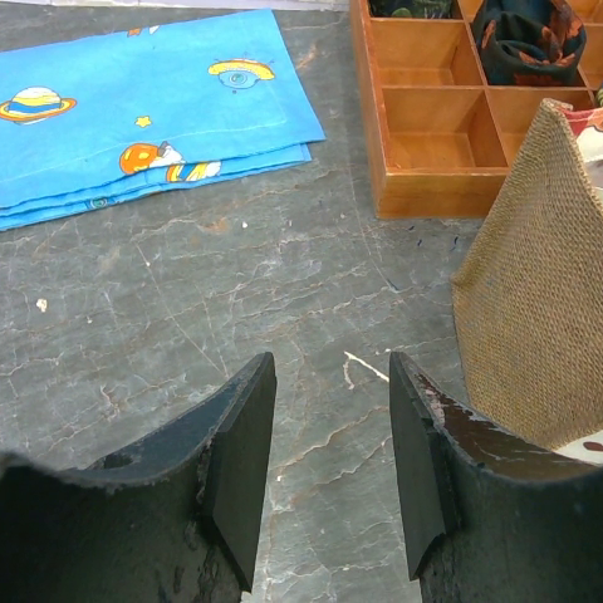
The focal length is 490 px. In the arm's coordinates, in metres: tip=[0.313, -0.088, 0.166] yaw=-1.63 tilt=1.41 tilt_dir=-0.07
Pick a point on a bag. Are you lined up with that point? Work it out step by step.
Bag: at (572, 348)
Spot straight below the gripper: (315, 468)
Offset right in the image ≈ 0.107 m
Offset up in the image ≈ 0.030 m
Image right, in the arm's axes = (cos(yaw), sin(yaw)) = (cos(-1.63), sin(-1.63)) = (-0.059, -0.998)
Image up, in the arm's axes = (-sin(yaw), cos(yaw)) = (0.998, -0.059)
Move = offset right * image right + offset up * image up = 0.107 * (-0.059, -0.998) + 0.030 * (0.998, -0.059) = (0.024, -0.109) m
New position = tip + move = (0.313, -0.088) + (0.024, -0.109) = (0.337, -0.197) m
Length of the move = sqrt(0.024^2 + (-0.109)^2) = 0.112 m
Lined up (within 0.02 m)? 0.112 >= 0.02, so no
